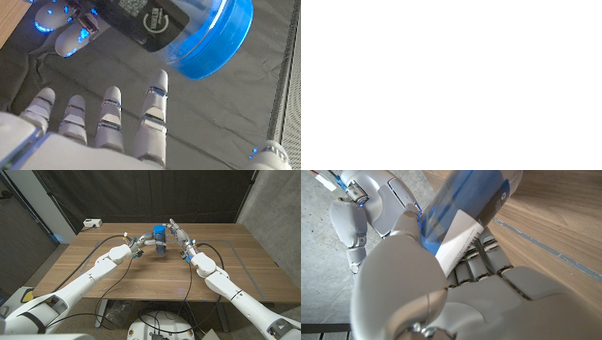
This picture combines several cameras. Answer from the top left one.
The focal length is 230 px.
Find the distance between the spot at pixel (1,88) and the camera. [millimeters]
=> 479 millimeters
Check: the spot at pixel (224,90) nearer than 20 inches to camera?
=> No
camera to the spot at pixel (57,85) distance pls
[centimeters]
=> 53 centimeters
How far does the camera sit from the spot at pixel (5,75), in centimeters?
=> 49 centimeters
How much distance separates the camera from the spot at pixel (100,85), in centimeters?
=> 58 centimeters
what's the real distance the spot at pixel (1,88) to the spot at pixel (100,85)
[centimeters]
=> 22 centimeters
